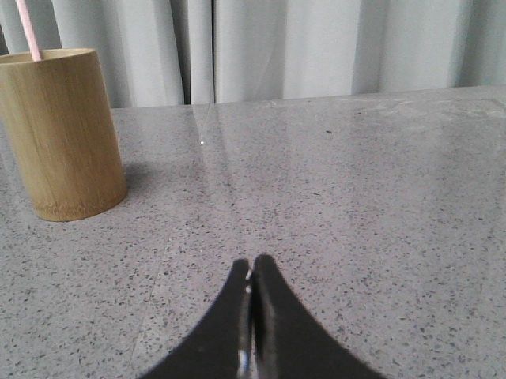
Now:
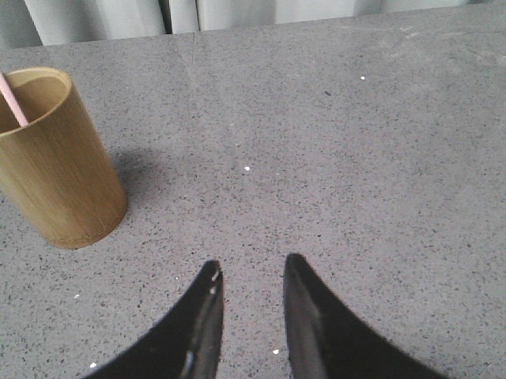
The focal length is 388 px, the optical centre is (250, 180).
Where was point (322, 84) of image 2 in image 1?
[323, 127]
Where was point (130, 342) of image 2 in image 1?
[107, 286]
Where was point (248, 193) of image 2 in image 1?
[249, 187]
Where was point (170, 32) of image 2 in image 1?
[188, 104]
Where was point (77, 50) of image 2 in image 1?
hidden
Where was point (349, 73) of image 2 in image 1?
[348, 122]
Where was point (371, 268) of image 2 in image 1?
[376, 234]
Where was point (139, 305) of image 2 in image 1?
[122, 259]
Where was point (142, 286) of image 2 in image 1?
[129, 246]
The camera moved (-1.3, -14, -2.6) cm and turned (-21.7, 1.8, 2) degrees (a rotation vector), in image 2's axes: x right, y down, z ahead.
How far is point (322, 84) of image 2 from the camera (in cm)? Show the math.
Match in image 1: (323, 127)
Lens distortion: small
Corrected for the turn = (323, 127) rotated by (21.7, -1.8, -2) degrees = (315, -41)
Shift in y = -41 - 84 = -125 px
Pixels from centre = -41 - 180 = -221 px
Depth = (focal length * move down - pixels from centre * move ahead) / shift = (388 * (-14) - (-221) * (-2.6)) / (-125) = (-5432 - 574.6) / (-125) = -6006.6 / (-125) = 48.1 cm
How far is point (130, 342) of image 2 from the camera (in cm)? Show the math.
Match in image 1: (107, 286)
Lens distortion: small
Corrected for the turn = (107, 286) rotated by (21.7, -1.8, -2) degrees = (99, 142)
Shift in y = 142 - 342 = -200 px
Pixels from centre = 142 - 180 = -38 px
Depth = (focal length * move down - pixels from centre * move ahead) / shift = (388 * (-14) - (-38) * (-2.6)) / (-200) = (-5432 - 98.8) / (-200) = -5530.8 / (-200) = 27.7 cm
